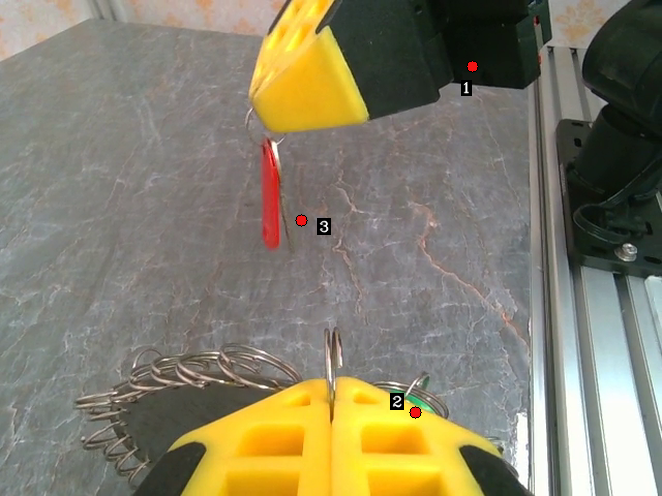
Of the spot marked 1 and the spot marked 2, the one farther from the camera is the spot marked 1.
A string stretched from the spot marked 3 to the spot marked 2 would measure 0.270 m.
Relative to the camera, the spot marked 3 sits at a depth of 0.336 m.
